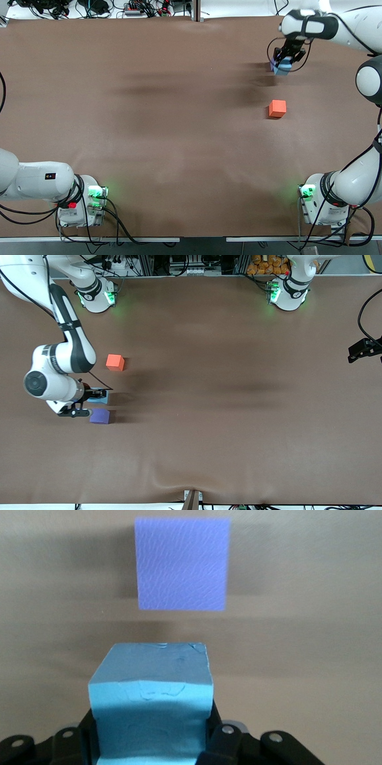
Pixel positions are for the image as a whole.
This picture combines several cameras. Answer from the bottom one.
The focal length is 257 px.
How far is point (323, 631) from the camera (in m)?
0.236
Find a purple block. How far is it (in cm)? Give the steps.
Pixel: (182, 564)
Edge pixels: (181, 609), (182, 517)
Span in pixels = √((182 - 181)² + (609 - 517)²) = 92 px
True span ≈ 5.9 cm
Depth = focal length × true span / span in pixels = 257 × 5.9 / 92 = 16.5 cm
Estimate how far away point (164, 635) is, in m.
0.247
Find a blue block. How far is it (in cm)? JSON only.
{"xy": [151, 679], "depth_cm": 12.5}
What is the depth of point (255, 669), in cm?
25.3
